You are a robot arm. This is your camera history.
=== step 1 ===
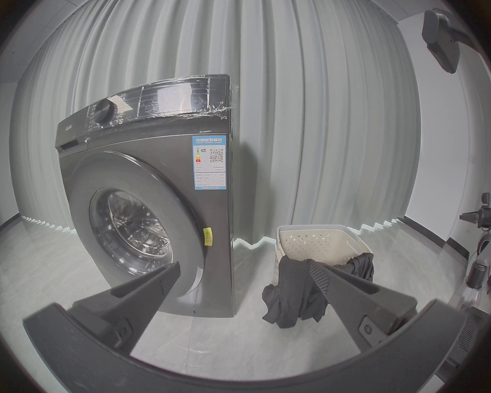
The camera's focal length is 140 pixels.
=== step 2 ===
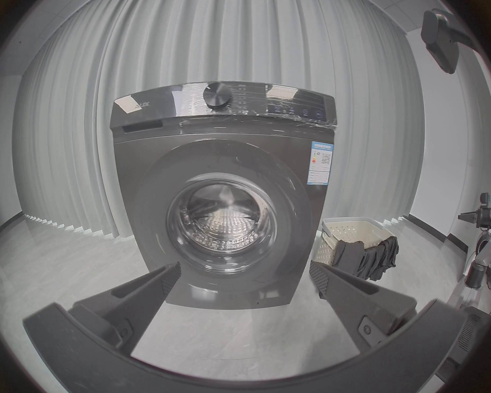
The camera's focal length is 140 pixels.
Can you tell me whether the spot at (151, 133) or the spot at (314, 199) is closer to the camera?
the spot at (151, 133)
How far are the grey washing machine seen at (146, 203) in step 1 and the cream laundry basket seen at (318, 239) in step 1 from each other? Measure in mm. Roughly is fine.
734 mm
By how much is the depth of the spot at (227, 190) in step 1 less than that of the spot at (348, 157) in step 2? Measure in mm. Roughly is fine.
572 mm
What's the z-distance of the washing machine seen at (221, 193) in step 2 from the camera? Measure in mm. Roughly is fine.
360 mm
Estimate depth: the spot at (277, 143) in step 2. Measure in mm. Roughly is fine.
300 mm
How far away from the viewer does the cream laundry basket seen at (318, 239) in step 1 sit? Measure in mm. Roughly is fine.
650 mm
